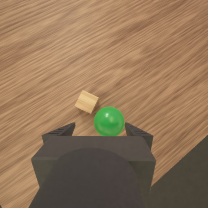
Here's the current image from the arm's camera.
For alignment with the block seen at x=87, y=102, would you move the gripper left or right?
Left, judging by the image.
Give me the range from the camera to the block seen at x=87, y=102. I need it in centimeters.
17.8 centimetres or so.
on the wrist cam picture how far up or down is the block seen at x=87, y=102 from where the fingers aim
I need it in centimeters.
Nudge it 2.5 centimetres up.
